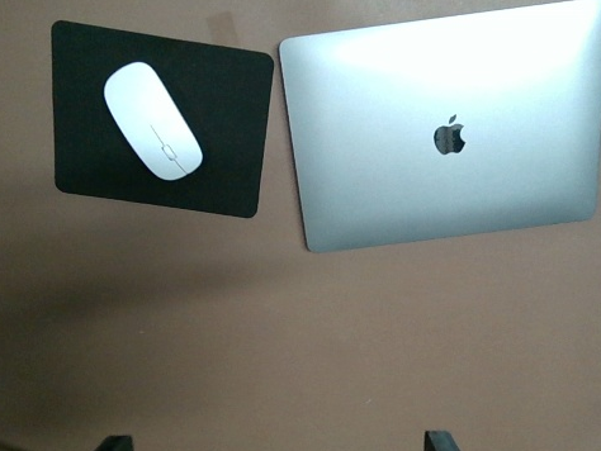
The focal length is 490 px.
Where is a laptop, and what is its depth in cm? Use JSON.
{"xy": [452, 126], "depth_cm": 47.5}
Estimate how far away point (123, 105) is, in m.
0.452
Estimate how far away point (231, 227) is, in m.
0.515
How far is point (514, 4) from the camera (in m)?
0.444
